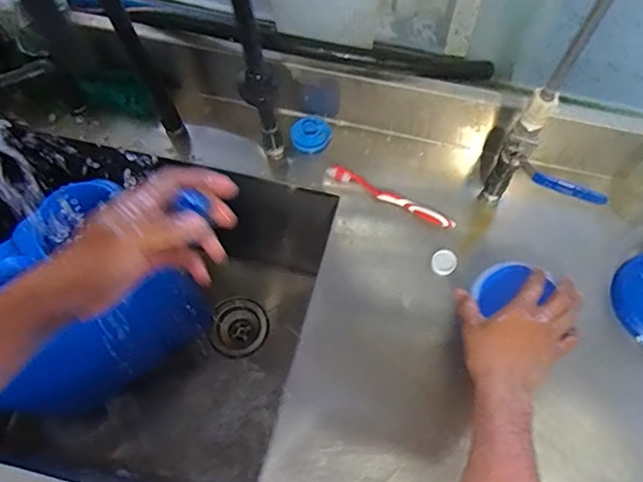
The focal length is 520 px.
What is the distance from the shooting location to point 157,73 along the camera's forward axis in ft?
2.544

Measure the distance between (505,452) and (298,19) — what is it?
526 mm

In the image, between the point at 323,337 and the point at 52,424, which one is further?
the point at 52,424

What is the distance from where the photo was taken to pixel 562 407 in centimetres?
60.9

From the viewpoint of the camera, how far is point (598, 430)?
1.960 ft

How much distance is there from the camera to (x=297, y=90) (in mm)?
752

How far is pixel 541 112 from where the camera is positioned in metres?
0.522

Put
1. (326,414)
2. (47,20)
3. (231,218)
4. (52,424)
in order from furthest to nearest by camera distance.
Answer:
(52,424), (47,20), (326,414), (231,218)

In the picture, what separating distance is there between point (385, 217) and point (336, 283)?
4.61 inches

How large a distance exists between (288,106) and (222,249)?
0.383 metres

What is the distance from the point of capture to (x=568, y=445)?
58.4 centimetres

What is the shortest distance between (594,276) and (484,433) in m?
0.316

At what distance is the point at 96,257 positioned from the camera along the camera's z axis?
365 mm

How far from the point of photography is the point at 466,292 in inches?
23.72

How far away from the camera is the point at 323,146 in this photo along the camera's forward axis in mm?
761

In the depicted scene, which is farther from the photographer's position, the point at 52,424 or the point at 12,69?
the point at 52,424

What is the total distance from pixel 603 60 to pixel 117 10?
1.940 feet

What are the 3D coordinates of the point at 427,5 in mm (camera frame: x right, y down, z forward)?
(142, -314, 705)

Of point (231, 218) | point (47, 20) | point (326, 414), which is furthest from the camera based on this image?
point (47, 20)

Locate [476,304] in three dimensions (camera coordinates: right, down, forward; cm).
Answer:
(18.1, 7.4, 59.6)

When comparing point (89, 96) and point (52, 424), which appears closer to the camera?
point (89, 96)

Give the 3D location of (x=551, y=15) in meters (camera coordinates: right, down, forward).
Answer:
(0.277, -0.271, 0.624)

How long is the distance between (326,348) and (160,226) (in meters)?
0.311
